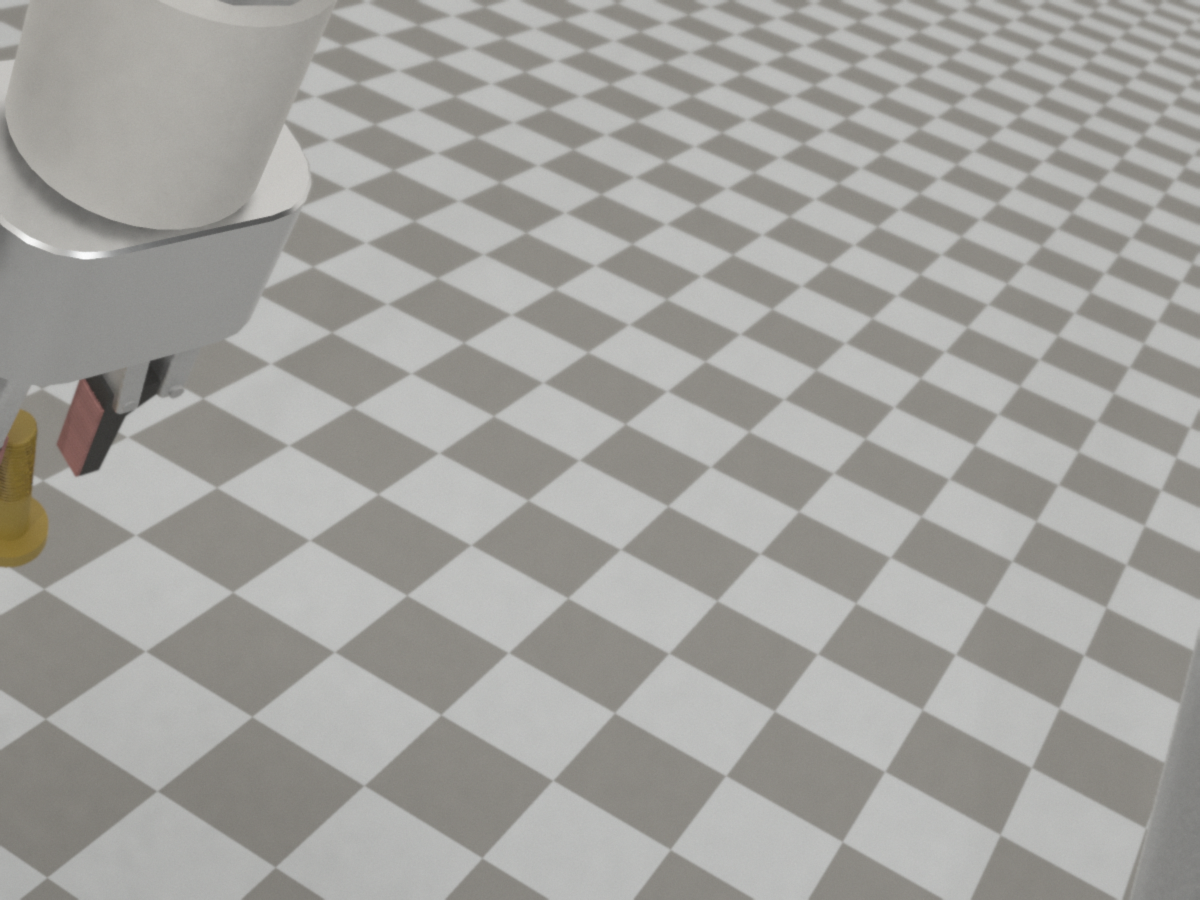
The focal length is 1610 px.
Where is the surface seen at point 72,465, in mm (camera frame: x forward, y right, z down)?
(472, -155, 5)

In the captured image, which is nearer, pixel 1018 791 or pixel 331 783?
pixel 331 783

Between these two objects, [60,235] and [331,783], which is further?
[331,783]

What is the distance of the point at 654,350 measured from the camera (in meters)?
0.888

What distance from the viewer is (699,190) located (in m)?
1.105

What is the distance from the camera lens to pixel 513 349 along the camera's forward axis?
849 mm

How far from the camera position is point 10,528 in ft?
1.567

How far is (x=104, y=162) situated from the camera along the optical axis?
0.332m

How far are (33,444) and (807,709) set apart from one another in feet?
1.110

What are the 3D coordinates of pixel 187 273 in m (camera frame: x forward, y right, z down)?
(0.368, -0.094, -0.040)

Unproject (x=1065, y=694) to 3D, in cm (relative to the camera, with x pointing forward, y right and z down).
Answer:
(71.1, 20.6, 10.8)

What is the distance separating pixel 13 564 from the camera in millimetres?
486

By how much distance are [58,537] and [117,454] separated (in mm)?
64

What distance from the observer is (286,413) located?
743 mm

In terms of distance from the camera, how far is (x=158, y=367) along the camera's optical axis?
0.452 meters

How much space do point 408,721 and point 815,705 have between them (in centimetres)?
17.3

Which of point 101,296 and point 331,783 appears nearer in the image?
point 101,296

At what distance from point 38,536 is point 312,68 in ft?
2.267

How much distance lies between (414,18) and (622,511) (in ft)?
2.130

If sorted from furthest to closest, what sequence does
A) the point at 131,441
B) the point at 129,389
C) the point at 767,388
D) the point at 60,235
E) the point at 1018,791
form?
1. the point at 767,388
2. the point at 131,441
3. the point at 1018,791
4. the point at 129,389
5. the point at 60,235

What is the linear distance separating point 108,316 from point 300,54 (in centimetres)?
8.0

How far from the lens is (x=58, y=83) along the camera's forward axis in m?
0.323

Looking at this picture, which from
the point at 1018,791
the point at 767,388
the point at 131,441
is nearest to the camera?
the point at 1018,791
